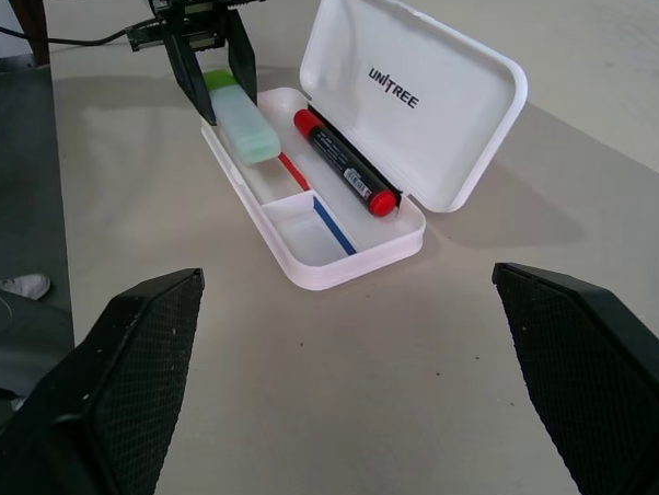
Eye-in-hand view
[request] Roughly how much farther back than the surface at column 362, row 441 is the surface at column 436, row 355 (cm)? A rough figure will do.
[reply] approx. 3 centimeters
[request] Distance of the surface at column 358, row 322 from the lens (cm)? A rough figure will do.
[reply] approx. 22 centimeters
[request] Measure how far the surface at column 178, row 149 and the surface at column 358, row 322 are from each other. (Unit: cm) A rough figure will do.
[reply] approx. 21 centimeters
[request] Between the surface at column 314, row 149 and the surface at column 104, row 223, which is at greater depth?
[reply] the surface at column 314, row 149
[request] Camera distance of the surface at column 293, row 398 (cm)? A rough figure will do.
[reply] approx. 19 centimeters
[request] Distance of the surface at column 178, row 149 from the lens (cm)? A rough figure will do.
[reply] approx. 33 centimeters
